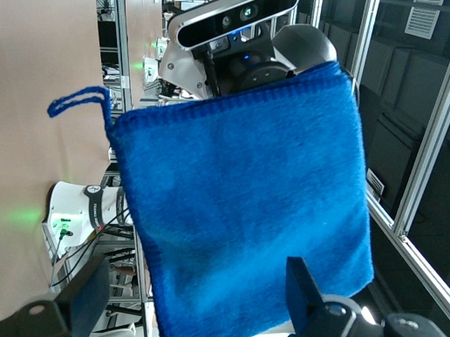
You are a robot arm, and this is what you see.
Could you tell me the side and height adjustment to line the gripper up with the towel at 242,219? (in cm) Format: JSON Positive means left and up.
Answer:
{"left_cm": -2.0, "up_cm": 3.5}
